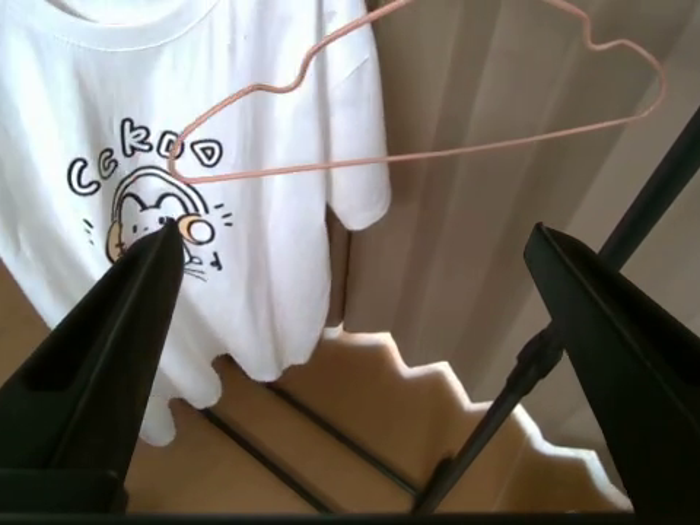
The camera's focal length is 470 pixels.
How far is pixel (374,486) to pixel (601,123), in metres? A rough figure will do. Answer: Around 0.95 metres, point to point.
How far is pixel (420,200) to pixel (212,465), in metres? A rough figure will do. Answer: Around 0.84 metres, point to point.
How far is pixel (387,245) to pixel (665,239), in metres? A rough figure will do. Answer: Around 0.56 metres, point to point.
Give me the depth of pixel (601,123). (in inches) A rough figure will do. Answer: About 27 inches from the camera.
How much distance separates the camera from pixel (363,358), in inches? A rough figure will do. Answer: Roughly 56 inches from the viewpoint.
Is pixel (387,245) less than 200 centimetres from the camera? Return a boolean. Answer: True
